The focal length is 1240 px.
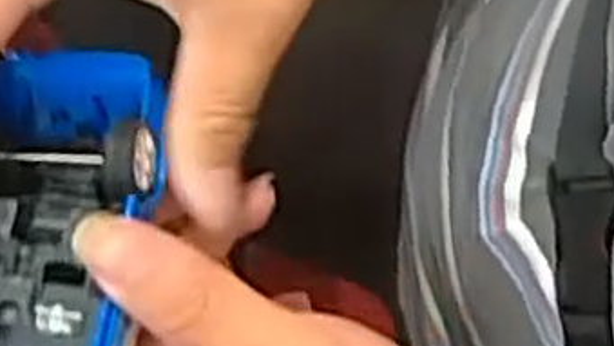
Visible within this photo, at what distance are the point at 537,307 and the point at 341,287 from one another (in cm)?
23.7

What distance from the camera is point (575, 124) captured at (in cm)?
37.2

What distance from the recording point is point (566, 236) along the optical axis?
0.37m

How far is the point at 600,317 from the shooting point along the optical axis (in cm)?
35.8

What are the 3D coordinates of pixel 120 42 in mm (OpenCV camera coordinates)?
(-49, -34, 326)

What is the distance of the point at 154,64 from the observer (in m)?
0.32

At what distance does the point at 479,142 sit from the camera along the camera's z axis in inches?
15.23

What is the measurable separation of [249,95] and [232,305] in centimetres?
5.4

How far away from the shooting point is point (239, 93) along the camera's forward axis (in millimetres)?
308

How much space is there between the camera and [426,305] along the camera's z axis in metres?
0.46

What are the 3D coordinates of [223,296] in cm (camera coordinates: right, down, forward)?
(-2.0, 2.9, 29.0)

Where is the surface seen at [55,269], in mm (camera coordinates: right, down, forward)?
(-62, 23, 301)

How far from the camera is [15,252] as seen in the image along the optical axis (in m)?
0.30

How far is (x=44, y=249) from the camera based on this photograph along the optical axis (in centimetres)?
30.4
